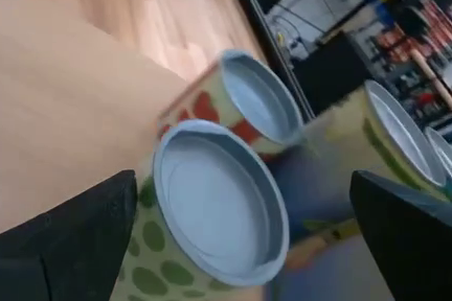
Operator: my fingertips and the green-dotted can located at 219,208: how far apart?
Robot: 2.3 centimetres
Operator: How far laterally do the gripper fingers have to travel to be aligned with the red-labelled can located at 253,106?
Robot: right by 1.0 centimetres
